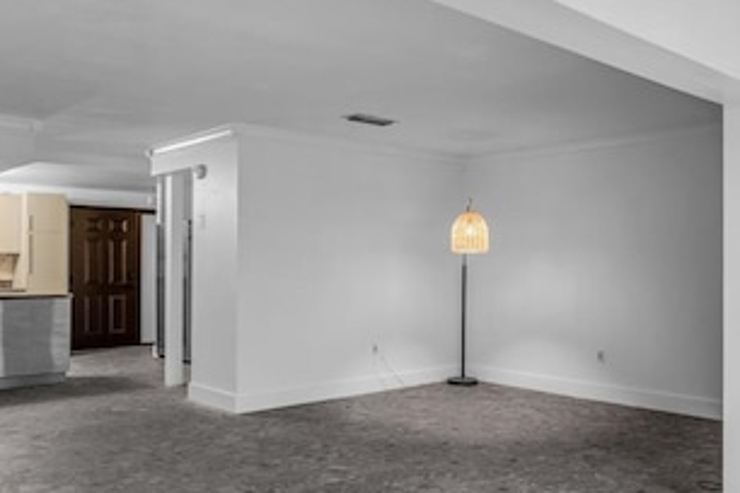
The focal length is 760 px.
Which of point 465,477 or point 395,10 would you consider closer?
point 395,10

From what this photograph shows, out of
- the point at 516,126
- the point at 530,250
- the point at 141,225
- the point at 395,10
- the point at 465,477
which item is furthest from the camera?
the point at 141,225

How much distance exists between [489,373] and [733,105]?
488 cm

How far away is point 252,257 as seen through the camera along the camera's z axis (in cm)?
640

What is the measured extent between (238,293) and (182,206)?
189 cm

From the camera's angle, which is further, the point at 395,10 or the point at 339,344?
the point at 339,344

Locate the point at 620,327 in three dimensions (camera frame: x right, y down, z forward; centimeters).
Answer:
(226, 73, 676)

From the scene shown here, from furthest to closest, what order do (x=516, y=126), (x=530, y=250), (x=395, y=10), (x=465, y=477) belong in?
(x=530, y=250)
(x=516, y=126)
(x=465, y=477)
(x=395, y=10)

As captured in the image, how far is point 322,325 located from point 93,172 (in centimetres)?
376

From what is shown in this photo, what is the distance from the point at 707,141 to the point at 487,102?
2.17m

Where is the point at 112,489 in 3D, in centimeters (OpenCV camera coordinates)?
(-144, 136, 423)

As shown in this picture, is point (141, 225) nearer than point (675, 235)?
No

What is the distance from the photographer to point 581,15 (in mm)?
2280

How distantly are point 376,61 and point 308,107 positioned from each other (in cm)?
140

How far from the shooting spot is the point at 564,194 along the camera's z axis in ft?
23.8

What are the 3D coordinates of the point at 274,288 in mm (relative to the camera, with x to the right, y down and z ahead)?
(-820, 370, 6541)

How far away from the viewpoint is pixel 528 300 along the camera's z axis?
7568 millimetres

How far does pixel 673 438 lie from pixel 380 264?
3116mm

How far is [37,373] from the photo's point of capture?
781cm

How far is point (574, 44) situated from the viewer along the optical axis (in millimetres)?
2566

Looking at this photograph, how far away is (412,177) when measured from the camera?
7686mm

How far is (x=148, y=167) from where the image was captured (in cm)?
821

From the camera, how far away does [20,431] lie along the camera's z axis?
226 inches
